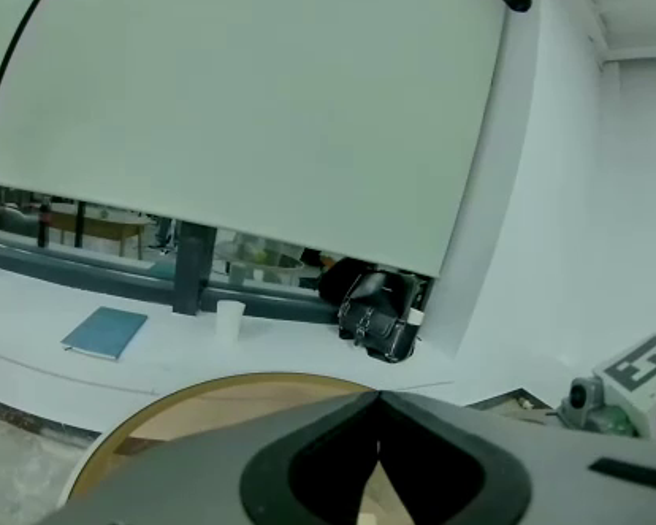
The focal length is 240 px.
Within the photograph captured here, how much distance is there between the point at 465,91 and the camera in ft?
2.457

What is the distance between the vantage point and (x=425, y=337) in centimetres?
95.8

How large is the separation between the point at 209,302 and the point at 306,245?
390mm

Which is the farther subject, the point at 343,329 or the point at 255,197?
the point at 343,329

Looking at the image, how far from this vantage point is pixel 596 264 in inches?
35.14

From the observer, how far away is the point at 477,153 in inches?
33.33

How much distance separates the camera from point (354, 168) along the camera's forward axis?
0.710 m

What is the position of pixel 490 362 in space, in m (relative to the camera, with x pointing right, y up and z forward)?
(0.740, -0.468, 0.889)

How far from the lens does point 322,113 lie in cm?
64.3

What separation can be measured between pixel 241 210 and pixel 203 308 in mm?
363

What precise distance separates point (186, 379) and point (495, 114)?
1.376 metres

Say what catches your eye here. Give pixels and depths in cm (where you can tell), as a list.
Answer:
- white cup (232,319): 63.7 cm
- black bag (381,313): 74.3 cm
- teal notebook (106,333)

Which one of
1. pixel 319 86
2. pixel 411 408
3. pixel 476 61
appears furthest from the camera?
pixel 476 61

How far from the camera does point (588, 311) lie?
2.933ft

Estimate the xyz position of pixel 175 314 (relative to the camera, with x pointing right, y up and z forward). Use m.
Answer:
(-0.471, -0.152, 0.686)

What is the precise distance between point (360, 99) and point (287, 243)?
0.496m

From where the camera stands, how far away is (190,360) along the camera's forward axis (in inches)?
20.57
